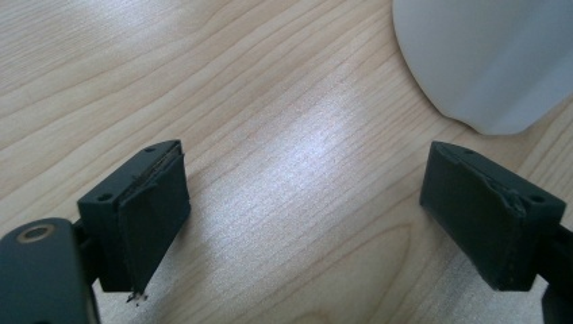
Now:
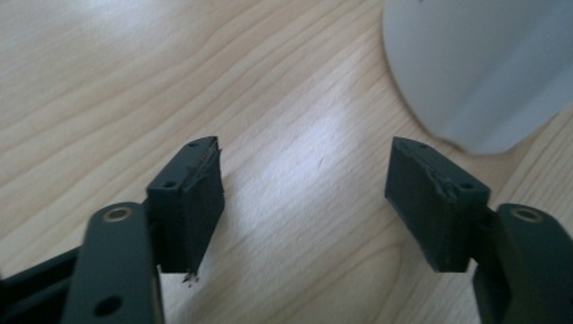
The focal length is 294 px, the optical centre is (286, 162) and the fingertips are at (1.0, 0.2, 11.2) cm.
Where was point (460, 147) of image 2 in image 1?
[473, 128]
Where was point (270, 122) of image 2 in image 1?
[271, 101]
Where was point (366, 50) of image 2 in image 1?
[376, 30]
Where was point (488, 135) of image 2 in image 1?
[501, 116]
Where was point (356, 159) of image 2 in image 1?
[360, 138]
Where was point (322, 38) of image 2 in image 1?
[330, 17]
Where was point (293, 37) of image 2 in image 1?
[301, 15]
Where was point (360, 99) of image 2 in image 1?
[368, 77]
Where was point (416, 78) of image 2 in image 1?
[428, 56]
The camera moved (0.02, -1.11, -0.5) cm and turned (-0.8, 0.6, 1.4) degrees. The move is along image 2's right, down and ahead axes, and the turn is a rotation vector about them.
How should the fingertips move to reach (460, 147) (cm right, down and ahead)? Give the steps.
Match in image 1: (473, 128)
Lens distortion: small
Corrected for the turn = (473, 128) rotated by (0.8, -0.6, -1.4) degrees = (468, 120)
Parallax in y = 120 − 147 = -27 px
Pixels from centre = 120 − 162 = -42 px
Depth = (focal length × move down − pixels from centre × move ahead) / parallax = (294 × (-1.11) − (-42) × (-0.5)) / (-27) = (-326.34 − 21) / (-27) = -347.34 / (-27) = 12.9 cm
Right of the camera = (x − centre x) × depth / focal length = (460 − 286) × 12.9 / 294 = 7.6 cm
Down from the camera = (y − centre y) × depth / focal length = (147 − 162) × 12.9 / 294 = -0.7 cm
Offset = (right, down, depth) − fingertips = (7.6, -0.7, 12.9) − (1.0, 0.2, 11.2) = (6.6, -0.9, 1.7) cm
Between the fingers? no
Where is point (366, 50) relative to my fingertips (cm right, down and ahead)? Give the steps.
Match in image 1: (376, 30)
Lens distortion: small
Corrected for the turn = (376, 30) rotated by (0.8, -0.6, -1.4) degrees = (370, 23)
Parallax in y = 23 − 50 = -27 px
Pixels from centre = 23 − 162 = -139 px
Depth = (focal length × move down − pixels from centre × move ahead) / parallax = (294 × (-1.11) − (-139) × (-0.5)) / (-27) = (-326.34 − 69.5) / (-27) = -395.84 / (-27) = 14.7 cm
Right of the camera = (x − centre x) × depth / focal length = (366 − 286) × 14.7 / 294 = 4.0 cm
Down from the camera = (y − centre y) × depth / focal length = (50 − 162) × 14.7 / 294 = -5.6 cm
Offset = (right, down, depth) − fingertips = (4.0, -5.6, 14.7) − (1.0, 0.2, 11.2) = (3.0, -5.8, 3.5) cm
Between the fingers? no
